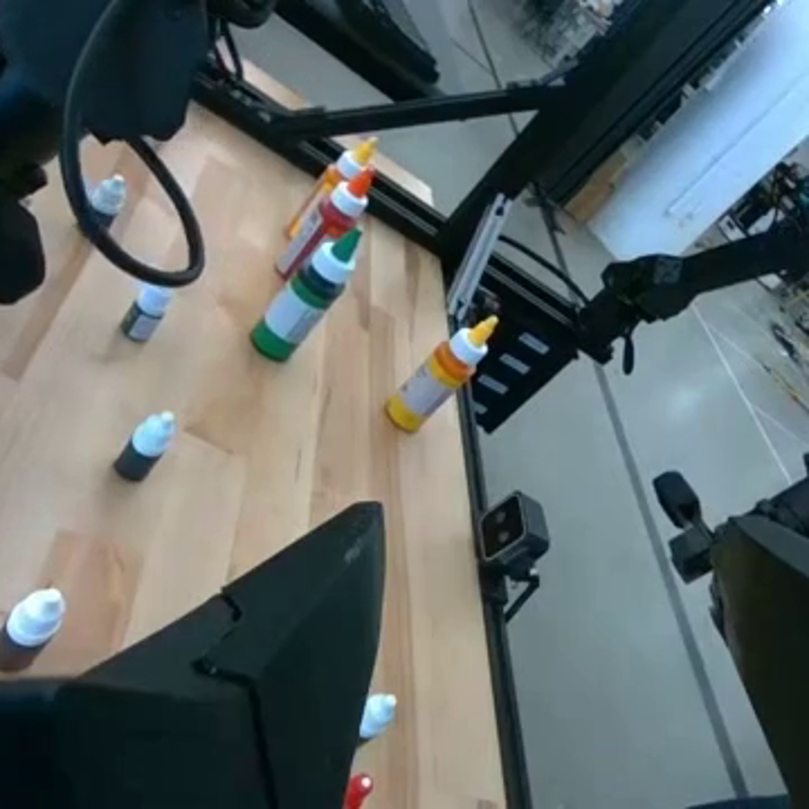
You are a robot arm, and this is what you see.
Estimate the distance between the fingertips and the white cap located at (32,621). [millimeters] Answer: Around 259 mm
